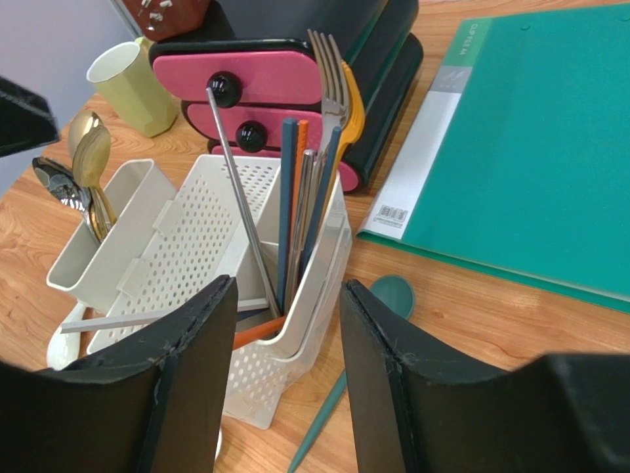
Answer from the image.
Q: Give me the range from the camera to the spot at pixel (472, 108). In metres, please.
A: 0.443
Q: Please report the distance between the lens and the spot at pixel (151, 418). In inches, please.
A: 2.5
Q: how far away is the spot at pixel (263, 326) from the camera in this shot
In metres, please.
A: 0.249
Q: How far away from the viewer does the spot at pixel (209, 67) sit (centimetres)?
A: 35.5
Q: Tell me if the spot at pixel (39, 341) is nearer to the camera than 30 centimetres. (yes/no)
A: No.
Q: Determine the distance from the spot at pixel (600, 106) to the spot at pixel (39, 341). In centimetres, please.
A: 62.4
